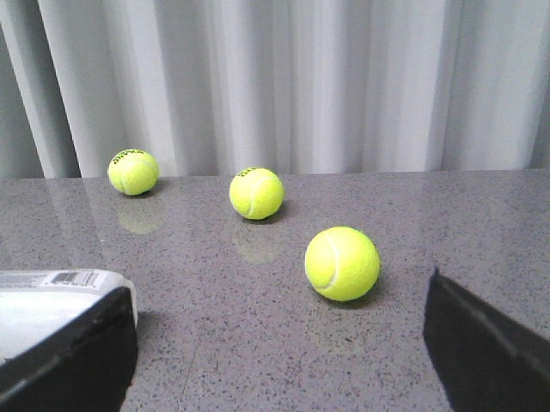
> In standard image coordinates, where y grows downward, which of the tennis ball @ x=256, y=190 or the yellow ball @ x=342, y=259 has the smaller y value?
The tennis ball.
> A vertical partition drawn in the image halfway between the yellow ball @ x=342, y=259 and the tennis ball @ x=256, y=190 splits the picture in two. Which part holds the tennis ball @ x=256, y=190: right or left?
Left.
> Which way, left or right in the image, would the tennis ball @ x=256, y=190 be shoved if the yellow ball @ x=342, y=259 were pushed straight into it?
Left.
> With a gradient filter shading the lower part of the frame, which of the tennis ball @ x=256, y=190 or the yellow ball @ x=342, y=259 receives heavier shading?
The yellow ball.
